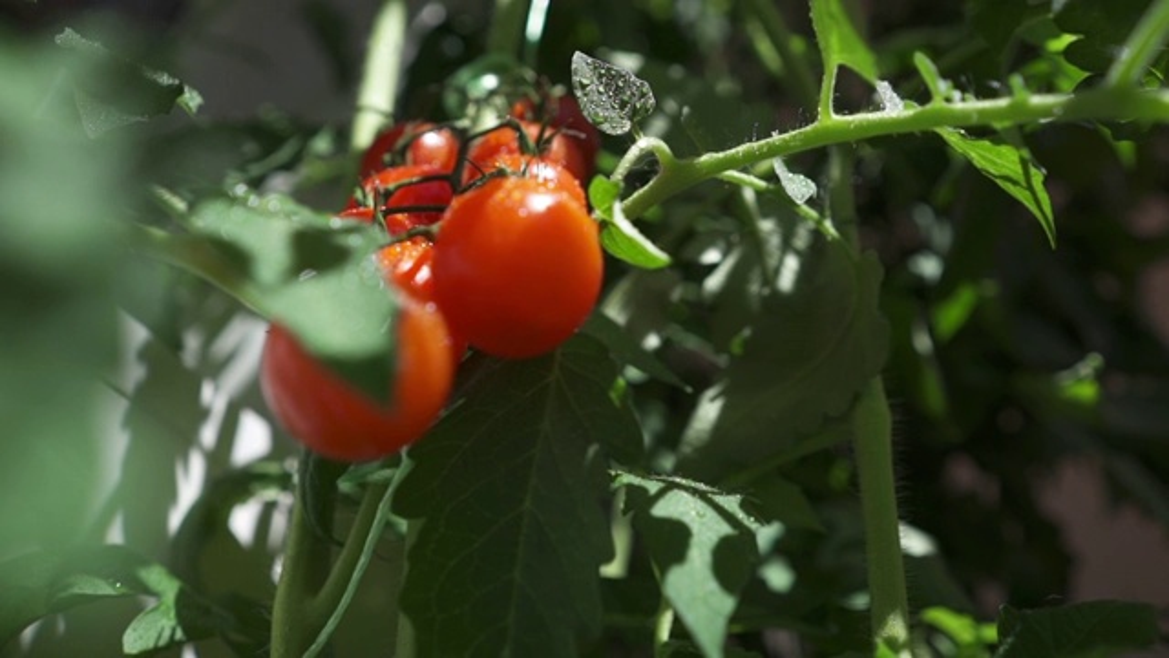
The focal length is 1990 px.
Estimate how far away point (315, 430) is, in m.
0.30
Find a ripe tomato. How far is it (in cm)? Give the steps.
Pixel: (349, 406)
Edges: (273, 410), (453, 370)
Size in pixels = sqrt((453 - 273)^2 + (410 - 370)^2) = 184 px
True size ≈ 2.8 cm
Depth = focal length * true size / size in pixels = 1990 * 2.8 / 184 = 30.3 cm
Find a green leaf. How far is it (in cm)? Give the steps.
Pixel: (793, 359)
Edges: (711, 479), (866, 253)
Size in pixels = sqrt((866 - 711)^2 + (479 - 253)^2) = 274 px
True size ≈ 5.9 cm
Depth = focal length * true size / size in pixels = 1990 * 5.9 / 274 = 42.9 cm
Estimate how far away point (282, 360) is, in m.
0.30
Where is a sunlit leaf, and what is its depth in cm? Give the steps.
Pixel: (298, 278)
Edges: (196, 207), (391, 342)
Size in pixels = sqrt((391 - 196)^2 + (342 - 207)^2) = 237 px
True size ≈ 3.3 cm
Depth = focal length * true size / size in pixels = 1990 * 3.3 / 237 = 27.7 cm
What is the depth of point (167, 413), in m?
0.46
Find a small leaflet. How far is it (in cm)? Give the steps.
Pixel: (610, 94)
Edges: (572, 64), (640, 119)
Size in pixels = sqrt((640 - 572)^2 + (119 - 64)^2) = 87 px
True size ≈ 1.5 cm
Depth = focal length * true size / size in pixels = 1990 * 1.5 / 87 = 34.3 cm
